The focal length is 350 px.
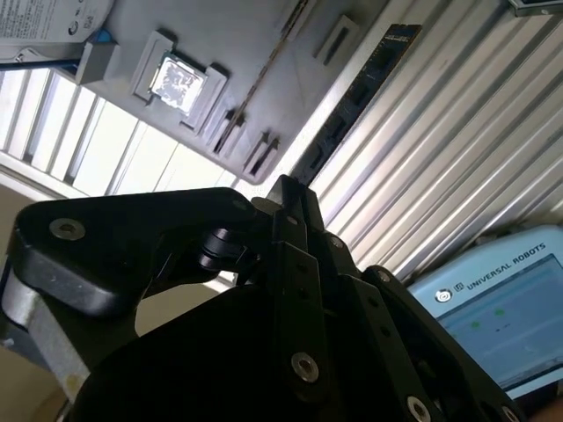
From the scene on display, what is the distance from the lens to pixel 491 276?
344 mm

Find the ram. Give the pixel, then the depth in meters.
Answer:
(354, 99), 0.146 meters

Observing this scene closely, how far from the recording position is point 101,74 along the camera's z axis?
0.903 ft

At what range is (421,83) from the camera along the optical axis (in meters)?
0.293

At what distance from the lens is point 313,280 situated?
0.288ft

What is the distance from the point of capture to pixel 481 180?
0.333 m

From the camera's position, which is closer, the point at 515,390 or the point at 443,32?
the point at 443,32

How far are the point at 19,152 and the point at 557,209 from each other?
1.731 feet

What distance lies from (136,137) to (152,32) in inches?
3.72

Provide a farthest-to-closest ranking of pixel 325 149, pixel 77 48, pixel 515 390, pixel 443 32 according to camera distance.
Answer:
pixel 515 390 → pixel 443 32 → pixel 77 48 → pixel 325 149

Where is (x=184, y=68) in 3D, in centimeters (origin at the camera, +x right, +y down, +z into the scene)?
(-7.5, -11.1, 27.1)

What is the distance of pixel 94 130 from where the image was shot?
1.029ft

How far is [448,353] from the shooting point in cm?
8.6

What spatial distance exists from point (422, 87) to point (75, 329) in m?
0.308

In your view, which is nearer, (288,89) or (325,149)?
(325,149)

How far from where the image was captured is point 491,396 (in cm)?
7.7

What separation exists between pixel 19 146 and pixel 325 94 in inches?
11.26

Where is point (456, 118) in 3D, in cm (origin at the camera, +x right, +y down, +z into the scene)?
(15.5, -8.2, 30.6)
